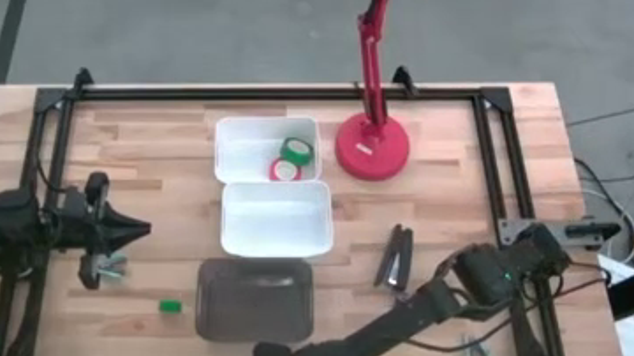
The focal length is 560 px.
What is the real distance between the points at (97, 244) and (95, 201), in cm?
7.9
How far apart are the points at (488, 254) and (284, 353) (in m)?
0.36
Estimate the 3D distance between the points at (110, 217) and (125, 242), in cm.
4.7
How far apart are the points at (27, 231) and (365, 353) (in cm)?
50.4
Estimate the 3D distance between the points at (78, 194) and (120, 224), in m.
0.09
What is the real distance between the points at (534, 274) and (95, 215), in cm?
70.7
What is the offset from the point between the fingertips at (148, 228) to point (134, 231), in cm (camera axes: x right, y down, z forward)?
-1.9, 0.4, -1.4
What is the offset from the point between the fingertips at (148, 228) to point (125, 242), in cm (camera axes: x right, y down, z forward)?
-3.6, 2.2, -0.4
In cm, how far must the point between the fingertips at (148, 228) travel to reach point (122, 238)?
4.4
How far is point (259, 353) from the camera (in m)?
0.89
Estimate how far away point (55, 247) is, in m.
0.87
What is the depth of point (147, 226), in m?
0.89
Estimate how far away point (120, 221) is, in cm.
88.4
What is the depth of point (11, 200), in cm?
79.6
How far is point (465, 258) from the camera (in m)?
0.73
